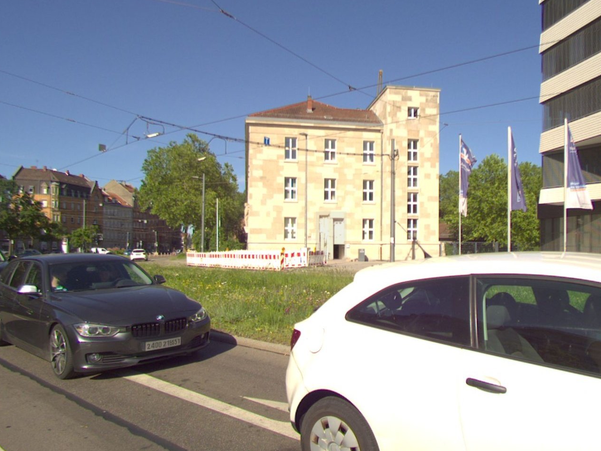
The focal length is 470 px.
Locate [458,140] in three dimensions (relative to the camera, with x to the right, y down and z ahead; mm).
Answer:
(8231, -4310, 24246)

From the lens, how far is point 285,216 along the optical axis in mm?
42227

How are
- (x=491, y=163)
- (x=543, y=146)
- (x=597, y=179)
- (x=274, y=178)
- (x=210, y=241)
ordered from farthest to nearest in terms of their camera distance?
1. (x=491, y=163)
2. (x=210, y=241)
3. (x=274, y=178)
4. (x=543, y=146)
5. (x=597, y=179)

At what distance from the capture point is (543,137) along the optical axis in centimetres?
3414

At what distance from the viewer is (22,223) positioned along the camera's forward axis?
248ft

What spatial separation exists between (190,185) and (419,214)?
38.2m

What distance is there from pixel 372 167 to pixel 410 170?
11.3ft

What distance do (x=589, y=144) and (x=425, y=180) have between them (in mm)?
14042

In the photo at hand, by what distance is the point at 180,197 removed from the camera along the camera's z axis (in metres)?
63.5

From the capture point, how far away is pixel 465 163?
2441cm

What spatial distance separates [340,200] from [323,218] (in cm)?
225

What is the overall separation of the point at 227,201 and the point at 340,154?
116ft

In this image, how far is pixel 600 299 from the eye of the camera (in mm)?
2539

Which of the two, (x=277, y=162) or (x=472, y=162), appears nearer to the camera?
(x=472, y=162)

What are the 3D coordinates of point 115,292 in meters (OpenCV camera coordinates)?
(-2.36, 0.84, 6.16)

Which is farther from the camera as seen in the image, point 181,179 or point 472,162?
point 181,179

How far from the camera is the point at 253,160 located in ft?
138

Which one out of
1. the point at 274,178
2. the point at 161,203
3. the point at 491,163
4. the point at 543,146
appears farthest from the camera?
the point at 491,163

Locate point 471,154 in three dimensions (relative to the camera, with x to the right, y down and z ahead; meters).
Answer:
(8.87, -3.57, 24.06)

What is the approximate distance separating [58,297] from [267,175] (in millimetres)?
36750

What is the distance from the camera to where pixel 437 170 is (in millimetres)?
42544

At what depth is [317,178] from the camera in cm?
4272

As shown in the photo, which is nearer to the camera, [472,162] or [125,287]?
[125,287]
